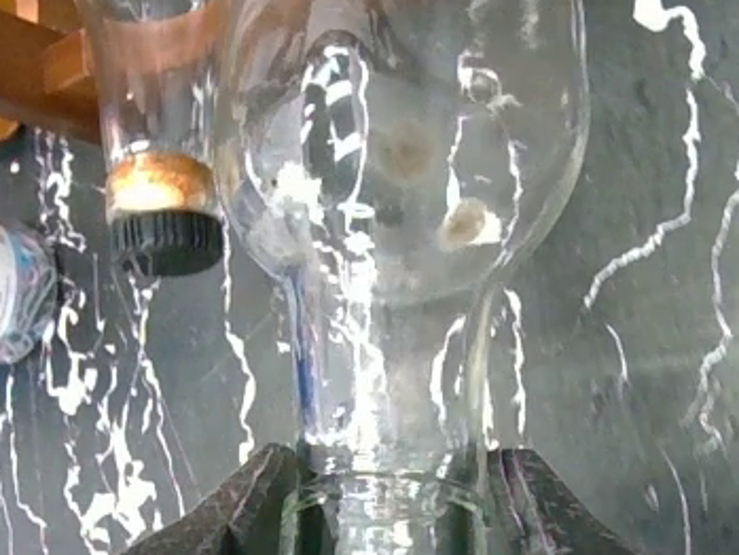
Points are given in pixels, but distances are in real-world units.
Operator: how far between the spot at pixel [333, 208] and the spot at pixel [92, 467]
Robot: About 23.7 cm.
Operator: What's the camera depth reading for the spot at pixel [92, 467]?
Robot: About 33.9 cm.
Operator: More than 20 cm between the camera and the spot at pixel [454, 284]? Reply YES or NO.
Robot: NO.
